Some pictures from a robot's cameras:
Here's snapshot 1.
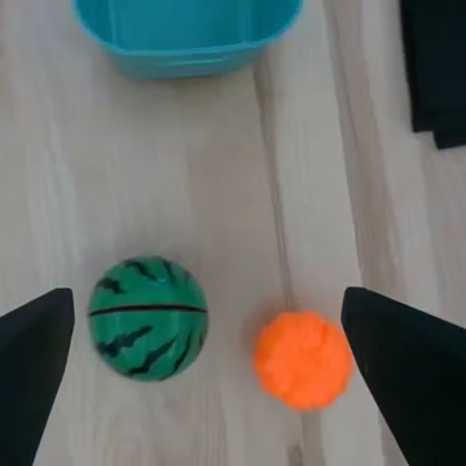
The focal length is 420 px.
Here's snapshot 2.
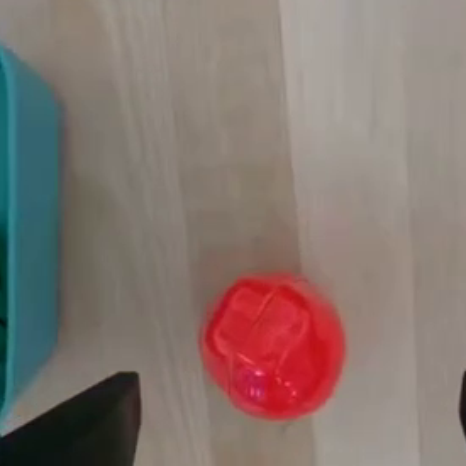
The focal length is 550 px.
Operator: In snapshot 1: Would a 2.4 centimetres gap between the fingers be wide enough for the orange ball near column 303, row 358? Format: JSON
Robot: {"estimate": false}
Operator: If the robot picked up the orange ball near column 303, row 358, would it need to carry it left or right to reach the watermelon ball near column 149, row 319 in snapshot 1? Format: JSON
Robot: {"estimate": "left"}
